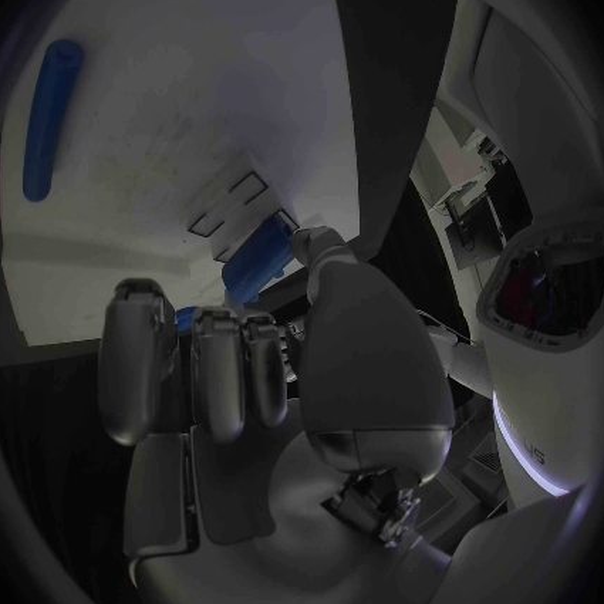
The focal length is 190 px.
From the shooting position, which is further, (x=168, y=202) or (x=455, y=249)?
(x=455, y=249)

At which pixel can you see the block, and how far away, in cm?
[257, 259], 13.2 cm

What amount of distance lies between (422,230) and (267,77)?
1475 mm

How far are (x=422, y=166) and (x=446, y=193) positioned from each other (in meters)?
0.23

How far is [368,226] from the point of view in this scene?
1.071 feet

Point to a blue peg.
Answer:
(53, 114)

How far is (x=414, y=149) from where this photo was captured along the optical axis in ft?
0.52

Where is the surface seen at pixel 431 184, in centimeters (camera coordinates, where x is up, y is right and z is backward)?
(64.8, 92.6, -108.1)

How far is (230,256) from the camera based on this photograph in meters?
0.15

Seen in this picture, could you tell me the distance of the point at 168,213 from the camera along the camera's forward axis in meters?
0.10

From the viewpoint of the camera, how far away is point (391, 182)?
208 mm

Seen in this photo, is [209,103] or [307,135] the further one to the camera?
[307,135]

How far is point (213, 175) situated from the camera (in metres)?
0.10

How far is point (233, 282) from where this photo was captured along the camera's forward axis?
0.454 ft

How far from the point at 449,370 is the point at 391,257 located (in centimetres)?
94.0

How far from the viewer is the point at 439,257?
115.5 cm

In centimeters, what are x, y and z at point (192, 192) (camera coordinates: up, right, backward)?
(5.3, -6.6, -9.7)

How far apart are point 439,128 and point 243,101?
59.81 inches

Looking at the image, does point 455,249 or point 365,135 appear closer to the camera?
point 365,135
